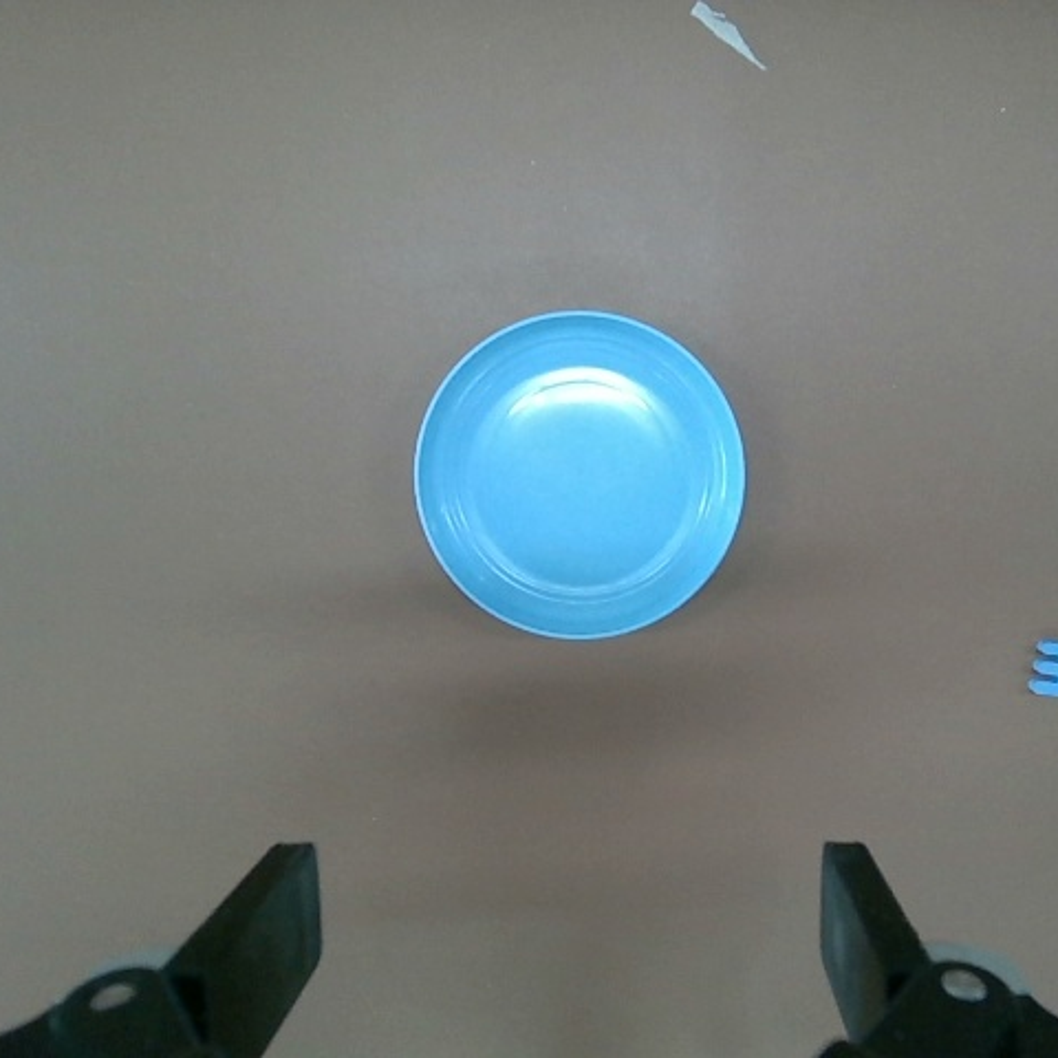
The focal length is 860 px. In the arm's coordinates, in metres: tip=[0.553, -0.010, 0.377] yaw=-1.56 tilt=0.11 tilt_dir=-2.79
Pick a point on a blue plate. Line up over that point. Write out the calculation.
Blue plate: at (583, 477)
Where the gripper would land: (587, 523)
Offset right in the image ≈ -0.002 m
Offset up in the image ≈ 0.029 m
Image right, in the arm's axes = (cos(yaw), sin(yaw)) = (cos(-1.56), sin(-1.56)) = (0.011, -1.000)
Image up, in the arm's axes = (-sin(yaw), cos(yaw)) = (1.000, 0.011)
Move = offset right × image right + offset up × image up = -0.002 × (0.011, -1.000) + 0.029 × (1.000, 0.011) = (0.029, 0.002) m
New position = tip + move = (0.553, -0.010) + (0.029, 0.002) = (0.582, -0.008) m
Length of the move = √(0.029² + 0.002²) = 0.029 m
Already lined up (within 0.02 m)? 0.029 ≥ 0.02, so no
